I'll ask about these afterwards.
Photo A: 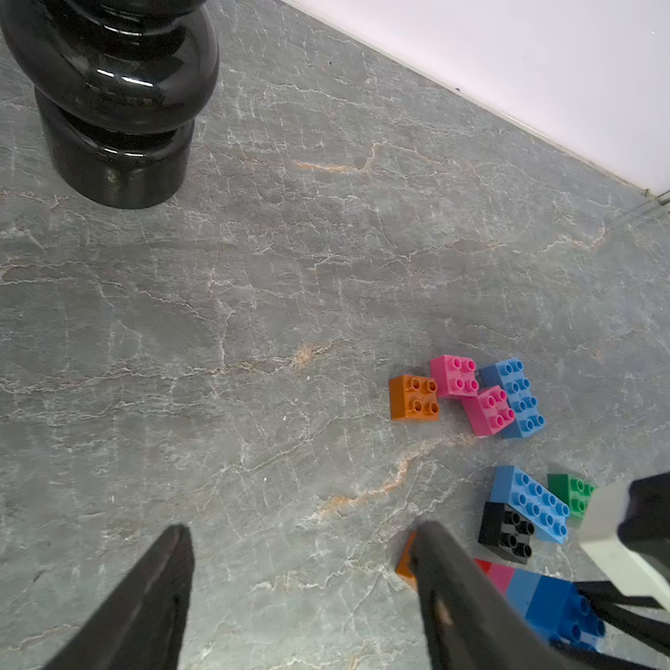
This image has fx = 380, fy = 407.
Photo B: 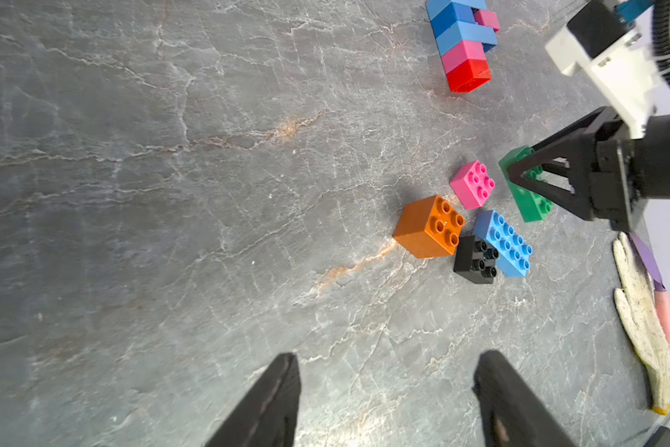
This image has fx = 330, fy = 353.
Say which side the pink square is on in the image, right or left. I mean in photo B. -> right
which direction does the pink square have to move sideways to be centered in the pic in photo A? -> left
